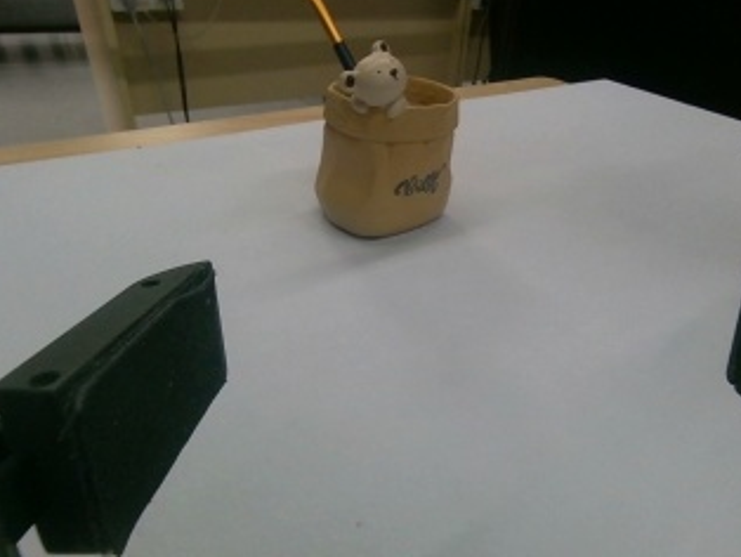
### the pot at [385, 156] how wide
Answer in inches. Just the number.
3.0

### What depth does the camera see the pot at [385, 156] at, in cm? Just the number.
27.8

